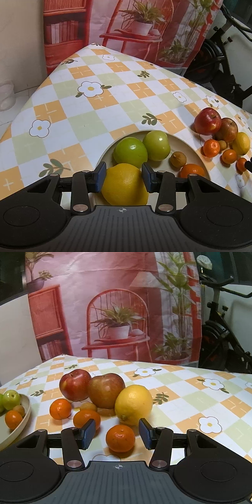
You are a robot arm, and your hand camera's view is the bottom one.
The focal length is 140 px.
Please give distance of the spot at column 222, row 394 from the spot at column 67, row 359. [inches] The distance is about 22.1 in.
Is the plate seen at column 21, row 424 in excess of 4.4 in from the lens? yes
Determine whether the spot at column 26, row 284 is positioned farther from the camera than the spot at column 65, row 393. yes
